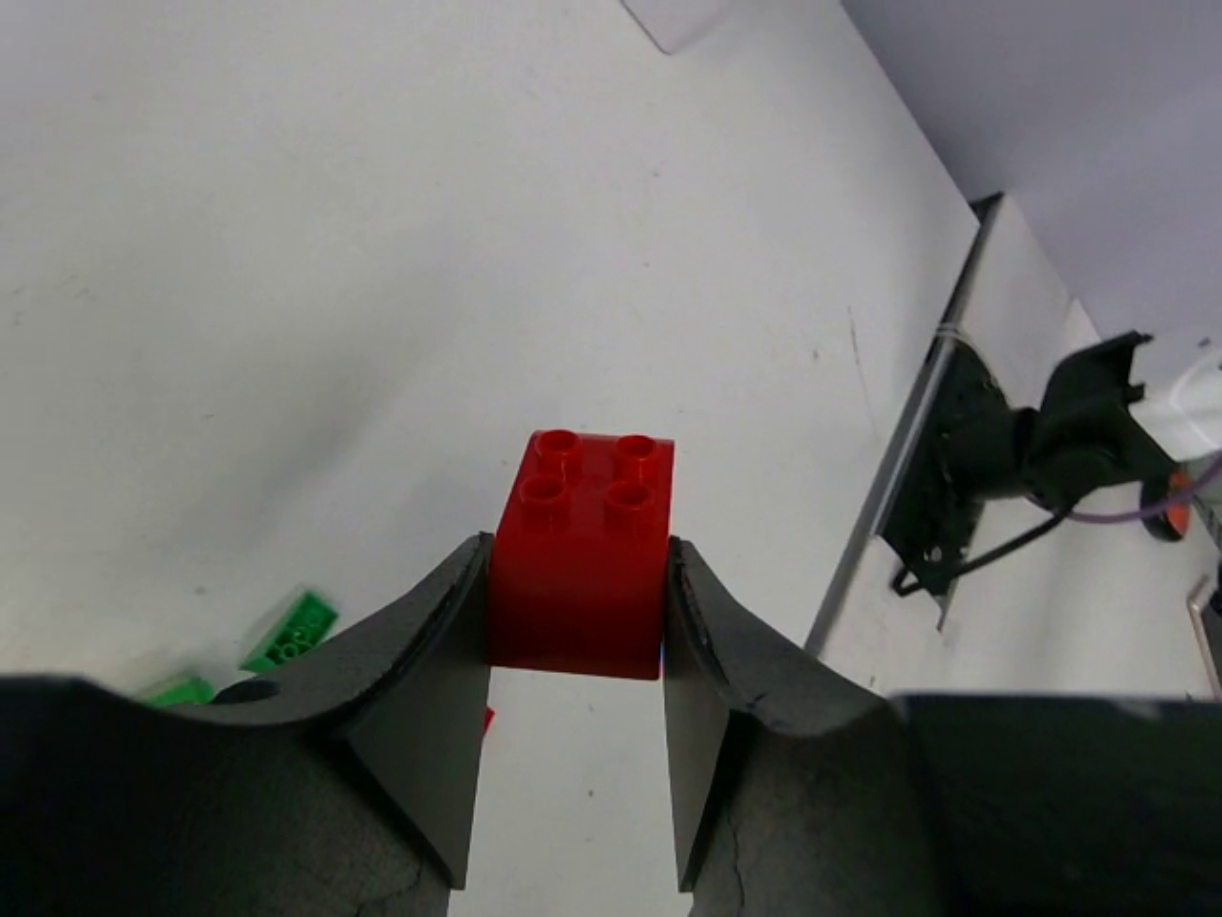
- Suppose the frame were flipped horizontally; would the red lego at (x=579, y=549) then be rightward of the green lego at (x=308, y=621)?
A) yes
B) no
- B
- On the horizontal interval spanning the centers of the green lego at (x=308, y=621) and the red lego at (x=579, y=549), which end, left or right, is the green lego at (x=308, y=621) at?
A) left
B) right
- A
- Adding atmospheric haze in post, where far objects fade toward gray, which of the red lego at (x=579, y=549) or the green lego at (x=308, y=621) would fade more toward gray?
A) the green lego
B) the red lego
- A
